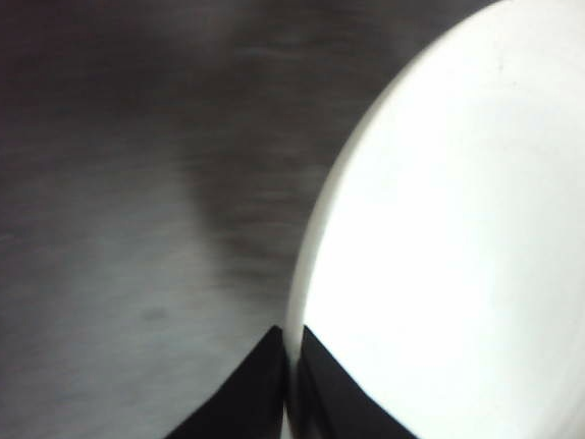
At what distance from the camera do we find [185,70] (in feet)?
0.570

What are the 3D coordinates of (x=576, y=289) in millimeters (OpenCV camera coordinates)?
(119, 30, 195)

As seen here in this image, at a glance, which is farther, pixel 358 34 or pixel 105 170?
pixel 358 34

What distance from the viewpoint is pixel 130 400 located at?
7.32 inches

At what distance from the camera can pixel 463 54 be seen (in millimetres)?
123

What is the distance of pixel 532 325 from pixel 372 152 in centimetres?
11.2

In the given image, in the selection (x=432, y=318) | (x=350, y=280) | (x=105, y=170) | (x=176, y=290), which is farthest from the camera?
(x=176, y=290)

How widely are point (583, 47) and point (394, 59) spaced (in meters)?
0.085

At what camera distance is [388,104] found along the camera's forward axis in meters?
0.115

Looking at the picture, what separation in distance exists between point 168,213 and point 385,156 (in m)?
0.094

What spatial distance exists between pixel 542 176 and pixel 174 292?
0.475ft

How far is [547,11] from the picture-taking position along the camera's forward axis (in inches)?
5.22

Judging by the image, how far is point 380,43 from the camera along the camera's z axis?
21.3 centimetres

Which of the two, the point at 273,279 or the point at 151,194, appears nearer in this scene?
the point at 151,194

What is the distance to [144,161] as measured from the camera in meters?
0.172

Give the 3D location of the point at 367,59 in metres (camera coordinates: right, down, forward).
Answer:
(0.034, -0.072, 0.211)

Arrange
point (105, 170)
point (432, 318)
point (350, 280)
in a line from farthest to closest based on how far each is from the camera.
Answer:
point (105, 170) > point (432, 318) > point (350, 280)

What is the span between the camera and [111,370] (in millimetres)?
180

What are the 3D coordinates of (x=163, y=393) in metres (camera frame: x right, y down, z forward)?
(-0.054, 0.073, 0.192)

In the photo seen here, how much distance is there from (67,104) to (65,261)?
5.5 centimetres

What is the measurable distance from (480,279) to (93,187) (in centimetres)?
13.7

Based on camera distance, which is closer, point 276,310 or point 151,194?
point 151,194

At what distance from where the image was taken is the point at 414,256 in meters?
0.135
